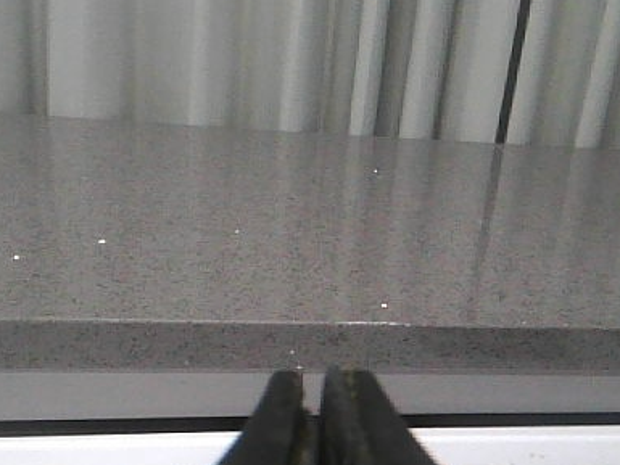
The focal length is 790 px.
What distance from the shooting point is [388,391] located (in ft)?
2.05

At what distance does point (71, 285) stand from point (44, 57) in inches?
25.65

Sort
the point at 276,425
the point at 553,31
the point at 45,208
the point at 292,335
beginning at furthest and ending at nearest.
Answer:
the point at 553,31
the point at 45,208
the point at 292,335
the point at 276,425

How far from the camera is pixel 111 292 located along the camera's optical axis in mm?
614

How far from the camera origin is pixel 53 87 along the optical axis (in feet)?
3.78

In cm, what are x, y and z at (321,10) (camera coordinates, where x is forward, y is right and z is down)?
(115.5, 1.7, -32.3)

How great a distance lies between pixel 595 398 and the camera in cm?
65.6

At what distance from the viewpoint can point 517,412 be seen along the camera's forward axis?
2.142ft

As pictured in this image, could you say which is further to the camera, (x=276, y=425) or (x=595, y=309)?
(x=595, y=309)

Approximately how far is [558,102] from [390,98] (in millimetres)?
271

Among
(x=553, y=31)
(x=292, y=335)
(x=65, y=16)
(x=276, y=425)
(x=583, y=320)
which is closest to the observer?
(x=276, y=425)

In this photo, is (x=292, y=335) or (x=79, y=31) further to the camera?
(x=79, y=31)

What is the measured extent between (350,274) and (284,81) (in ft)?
1.85

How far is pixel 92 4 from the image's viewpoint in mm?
1099

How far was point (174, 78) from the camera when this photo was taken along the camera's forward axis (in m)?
1.17

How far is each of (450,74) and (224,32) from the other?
354 millimetres

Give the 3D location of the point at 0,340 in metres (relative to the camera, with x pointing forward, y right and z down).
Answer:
(0.563, -0.218, 0.076)

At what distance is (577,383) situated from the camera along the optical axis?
0.65 metres

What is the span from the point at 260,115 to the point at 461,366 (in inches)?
27.07

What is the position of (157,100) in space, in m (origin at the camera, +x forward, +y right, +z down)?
(1.190, -0.228, -0.197)

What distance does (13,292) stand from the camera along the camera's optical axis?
60.0cm

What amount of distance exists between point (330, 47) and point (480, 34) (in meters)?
0.23

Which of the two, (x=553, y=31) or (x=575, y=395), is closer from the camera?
(x=575, y=395)
